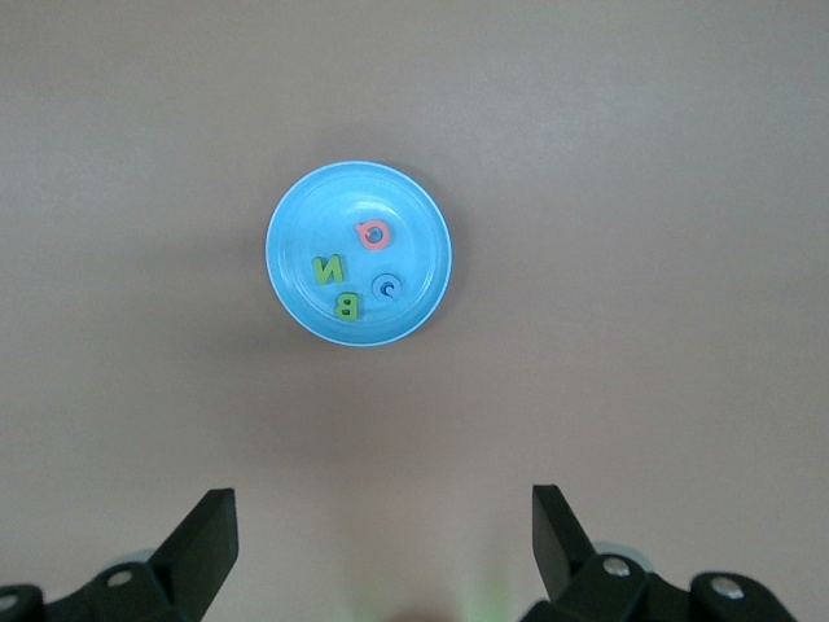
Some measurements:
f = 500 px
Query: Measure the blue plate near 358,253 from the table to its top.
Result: About 0.020 metres
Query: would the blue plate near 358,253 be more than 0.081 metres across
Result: Yes
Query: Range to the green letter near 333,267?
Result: About 0.551 metres
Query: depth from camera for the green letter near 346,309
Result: About 0.564 metres
